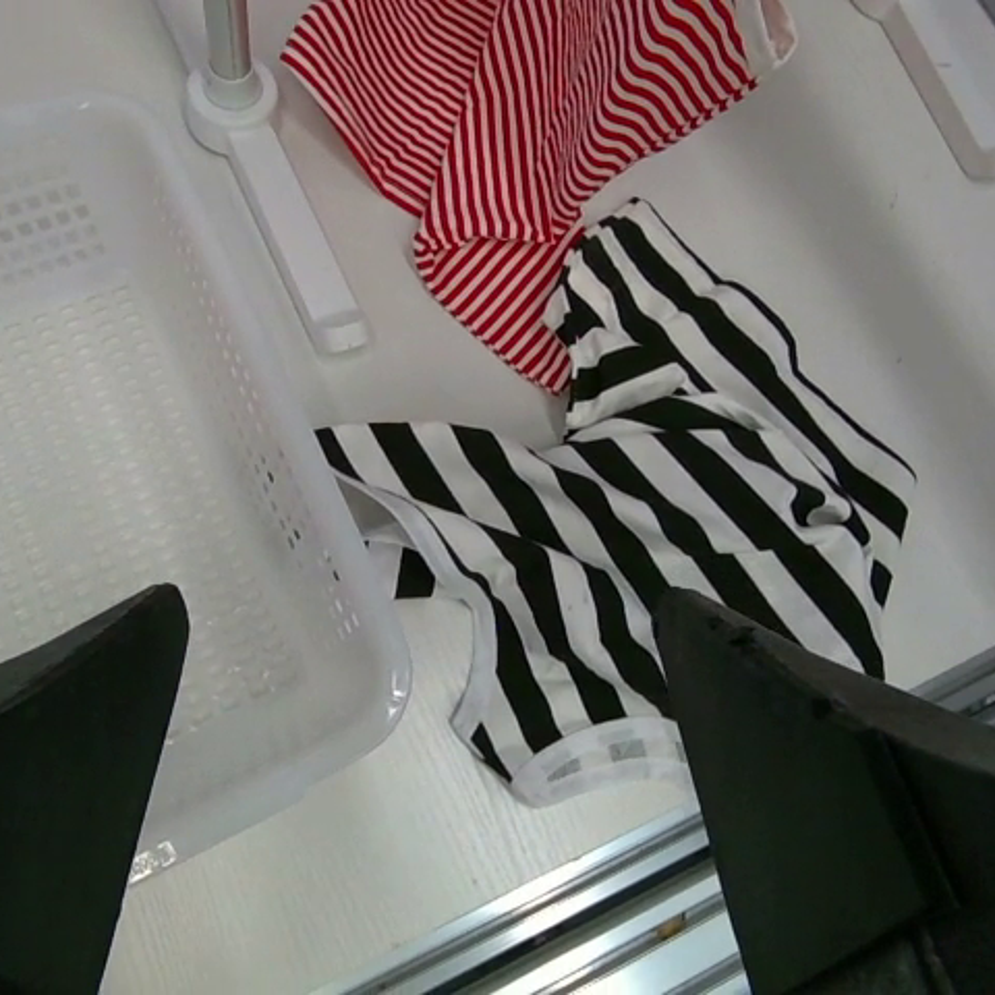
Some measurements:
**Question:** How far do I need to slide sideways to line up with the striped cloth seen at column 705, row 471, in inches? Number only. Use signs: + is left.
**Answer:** -6

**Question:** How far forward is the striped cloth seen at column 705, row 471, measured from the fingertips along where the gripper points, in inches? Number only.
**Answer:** 8

